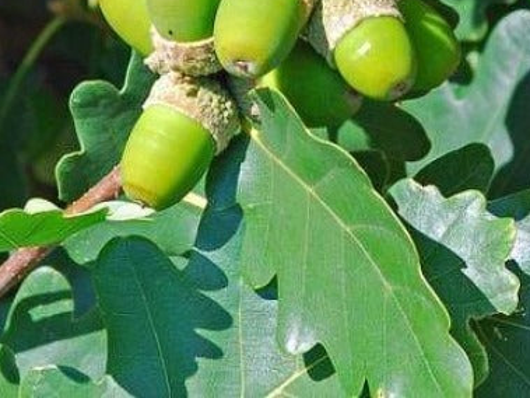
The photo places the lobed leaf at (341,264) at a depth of 365 millimetres.
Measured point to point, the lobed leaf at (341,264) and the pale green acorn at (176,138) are 34 millimetres apart.
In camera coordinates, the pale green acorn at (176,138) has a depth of 367 millimetres.
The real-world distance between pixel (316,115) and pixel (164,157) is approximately 29 millimetres.
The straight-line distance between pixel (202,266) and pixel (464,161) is 53 millimetres.
